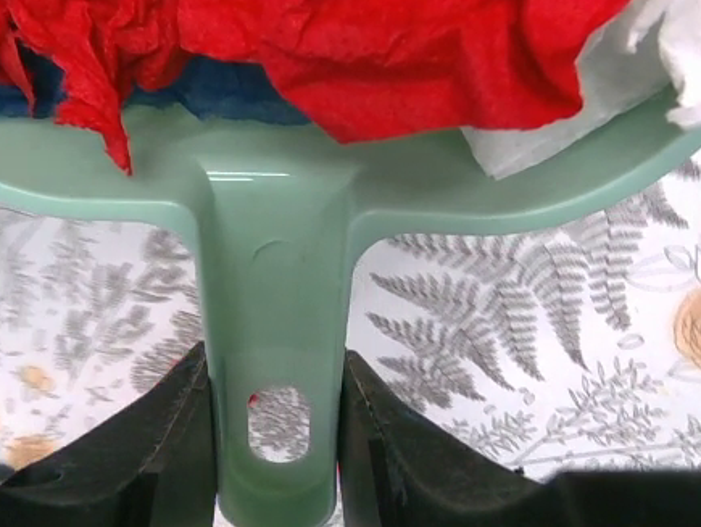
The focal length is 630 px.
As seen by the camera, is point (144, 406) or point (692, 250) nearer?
point (144, 406)

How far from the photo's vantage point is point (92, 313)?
28.8 cm

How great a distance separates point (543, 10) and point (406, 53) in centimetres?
1.6

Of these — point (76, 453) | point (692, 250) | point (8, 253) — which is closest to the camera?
point (76, 453)

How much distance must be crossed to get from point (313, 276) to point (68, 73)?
0.166 ft

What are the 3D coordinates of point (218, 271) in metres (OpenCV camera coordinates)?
(-0.023, 0.001, 0.109)

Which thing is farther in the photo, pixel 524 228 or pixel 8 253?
pixel 8 253

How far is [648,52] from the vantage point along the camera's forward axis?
0.091 meters

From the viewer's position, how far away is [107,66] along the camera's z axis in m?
0.090

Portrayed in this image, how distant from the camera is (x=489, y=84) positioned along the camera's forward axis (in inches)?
3.09

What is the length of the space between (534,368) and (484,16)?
0.711 ft

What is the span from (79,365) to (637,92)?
0.274m

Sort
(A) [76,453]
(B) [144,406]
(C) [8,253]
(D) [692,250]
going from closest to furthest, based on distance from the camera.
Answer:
1. (A) [76,453]
2. (B) [144,406]
3. (D) [692,250]
4. (C) [8,253]

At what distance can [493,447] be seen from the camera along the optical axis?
0.284m

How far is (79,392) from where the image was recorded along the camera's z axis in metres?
0.300

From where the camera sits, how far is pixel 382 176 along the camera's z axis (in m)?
0.113

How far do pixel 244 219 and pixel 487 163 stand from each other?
0.144 feet

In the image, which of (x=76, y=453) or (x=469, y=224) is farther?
(x=469, y=224)

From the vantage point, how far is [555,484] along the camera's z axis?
0.035m

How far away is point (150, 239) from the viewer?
275 mm

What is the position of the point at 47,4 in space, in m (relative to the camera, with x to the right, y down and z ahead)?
(-0.044, -0.037, 0.088)

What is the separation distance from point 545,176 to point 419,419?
0.045 meters

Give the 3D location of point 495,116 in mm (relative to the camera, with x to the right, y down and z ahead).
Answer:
(18, -18, 80)
